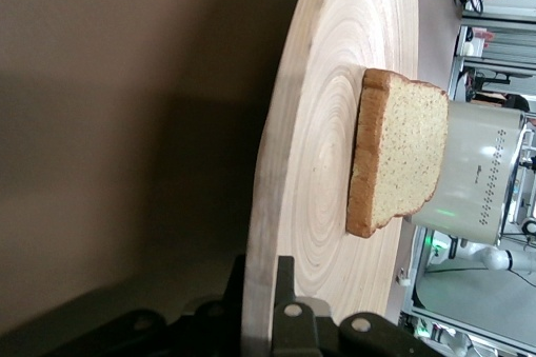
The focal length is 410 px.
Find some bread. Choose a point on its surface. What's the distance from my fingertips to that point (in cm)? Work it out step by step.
Where the fingertips would meet: pixel (264, 279), depth ≈ 16.4 cm
Bread: pixel (402, 123), depth ≈ 28.3 cm
Ahead = object depth - fingertip depth = 28.3 - 16.4 = 11.9 cm
Right of the fingertips ≈ 8.9 cm
Down from the fingertips ≈ -6.4 cm
Straight-line distance = √(ahead² + right² + down²) = √(11.9² + 8.9² + (-6.4)²) = 16.2 cm
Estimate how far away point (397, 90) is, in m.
0.265
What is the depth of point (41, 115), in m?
0.100
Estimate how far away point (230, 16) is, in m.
0.165
